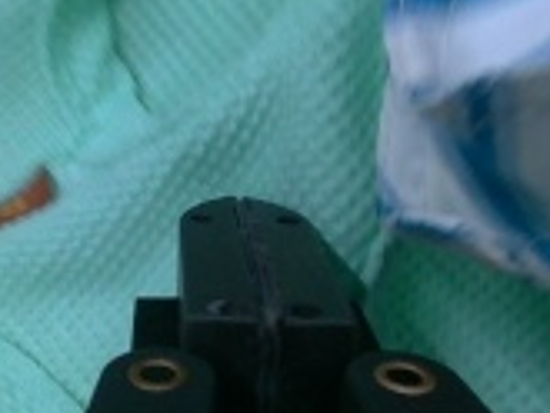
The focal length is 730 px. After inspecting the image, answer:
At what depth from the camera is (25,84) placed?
15.7 centimetres

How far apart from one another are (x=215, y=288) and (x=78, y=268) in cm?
4.1

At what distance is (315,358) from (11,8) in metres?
0.126

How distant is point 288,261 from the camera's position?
86 mm

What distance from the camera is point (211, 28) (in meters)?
0.161

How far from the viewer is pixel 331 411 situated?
0.247 ft

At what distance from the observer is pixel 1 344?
11.1 cm

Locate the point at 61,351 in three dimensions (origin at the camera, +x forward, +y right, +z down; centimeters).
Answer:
(10.8, -3.3, 2.2)

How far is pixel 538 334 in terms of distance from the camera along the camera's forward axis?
4.45 inches

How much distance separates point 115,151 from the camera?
5.58 inches

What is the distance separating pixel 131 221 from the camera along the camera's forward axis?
0.113 meters

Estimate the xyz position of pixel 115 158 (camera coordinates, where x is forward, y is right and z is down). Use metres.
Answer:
(0.136, -0.031, -0.009)

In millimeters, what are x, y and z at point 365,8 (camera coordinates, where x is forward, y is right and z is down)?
(120, 14, -32)

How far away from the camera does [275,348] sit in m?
0.074
